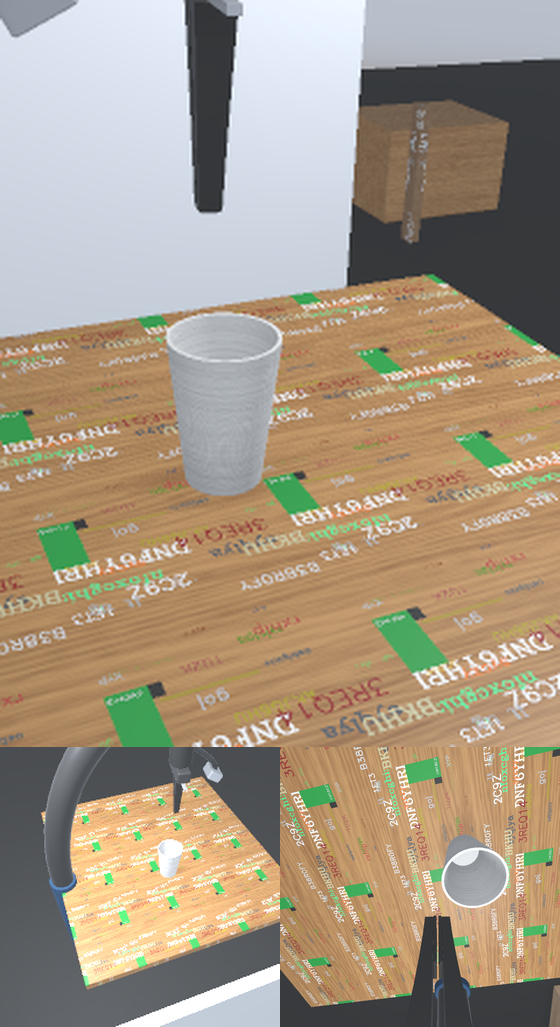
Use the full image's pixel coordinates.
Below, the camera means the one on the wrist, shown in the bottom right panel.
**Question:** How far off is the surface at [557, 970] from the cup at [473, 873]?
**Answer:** 0.358 m

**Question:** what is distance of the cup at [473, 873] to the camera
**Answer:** 0.314 m

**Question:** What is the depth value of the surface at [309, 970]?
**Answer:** 0.506 m

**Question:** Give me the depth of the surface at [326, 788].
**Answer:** 0.307 m

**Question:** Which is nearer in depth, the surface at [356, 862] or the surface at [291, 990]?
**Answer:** the surface at [356, 862]

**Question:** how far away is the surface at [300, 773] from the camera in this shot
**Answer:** 0.301 m

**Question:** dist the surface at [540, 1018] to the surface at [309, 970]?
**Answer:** 1.944 m

